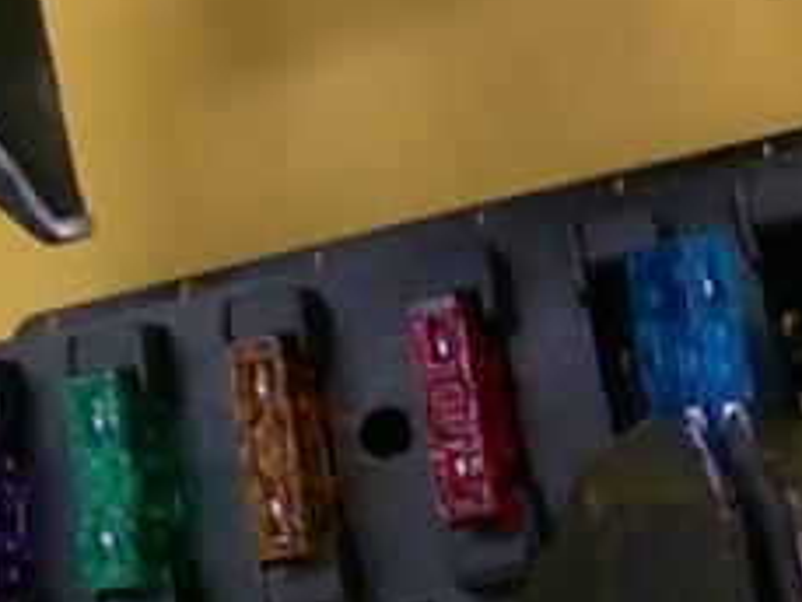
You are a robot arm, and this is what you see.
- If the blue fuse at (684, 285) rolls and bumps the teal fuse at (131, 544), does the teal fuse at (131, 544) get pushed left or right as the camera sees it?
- Left
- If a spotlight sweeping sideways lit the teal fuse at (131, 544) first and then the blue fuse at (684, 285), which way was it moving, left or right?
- Right
